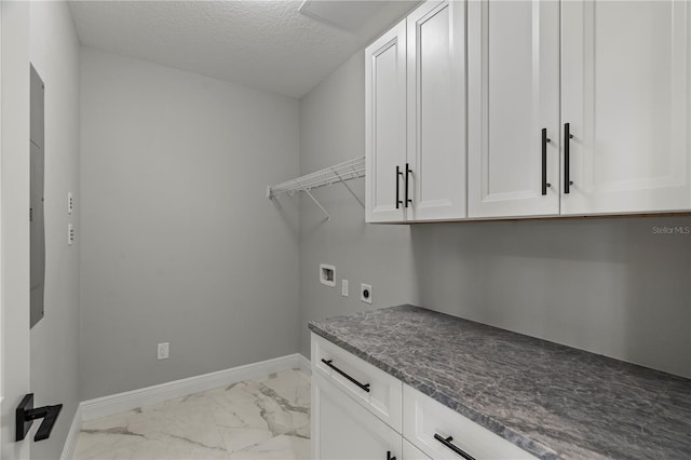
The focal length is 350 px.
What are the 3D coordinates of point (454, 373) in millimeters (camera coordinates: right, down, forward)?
(334, 440, 1068)

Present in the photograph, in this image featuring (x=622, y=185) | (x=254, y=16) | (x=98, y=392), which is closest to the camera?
(x=622, y=185)

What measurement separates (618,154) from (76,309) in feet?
9.14

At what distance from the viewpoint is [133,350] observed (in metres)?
2.48

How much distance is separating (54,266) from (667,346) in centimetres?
237

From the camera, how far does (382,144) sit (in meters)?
1.68

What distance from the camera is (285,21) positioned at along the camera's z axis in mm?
2045

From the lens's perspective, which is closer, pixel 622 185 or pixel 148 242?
pixel 622 185

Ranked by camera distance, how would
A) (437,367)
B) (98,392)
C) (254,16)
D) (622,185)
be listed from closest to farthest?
(622,185) → (437,367) → (254,16) → (98,392)

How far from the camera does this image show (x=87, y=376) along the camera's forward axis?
2.33m

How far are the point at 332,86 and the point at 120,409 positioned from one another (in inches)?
110

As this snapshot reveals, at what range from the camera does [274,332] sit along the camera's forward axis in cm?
306

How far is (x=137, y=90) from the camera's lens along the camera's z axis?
2.47 m

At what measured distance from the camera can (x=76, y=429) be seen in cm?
211

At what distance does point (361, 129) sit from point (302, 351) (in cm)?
199

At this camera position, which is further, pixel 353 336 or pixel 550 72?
pixel 353 336

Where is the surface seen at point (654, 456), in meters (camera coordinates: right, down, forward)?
(0.62, 0.45, 0.70)

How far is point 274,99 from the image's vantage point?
3055 millimetres

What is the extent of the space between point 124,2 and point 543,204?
2.31 metres

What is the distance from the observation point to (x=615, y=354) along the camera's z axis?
116 centimetres

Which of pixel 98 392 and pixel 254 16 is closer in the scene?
pixel 254 16

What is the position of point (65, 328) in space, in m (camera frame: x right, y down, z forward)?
(-1.48, 0.52, 1.84)

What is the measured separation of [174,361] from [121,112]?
1.84m
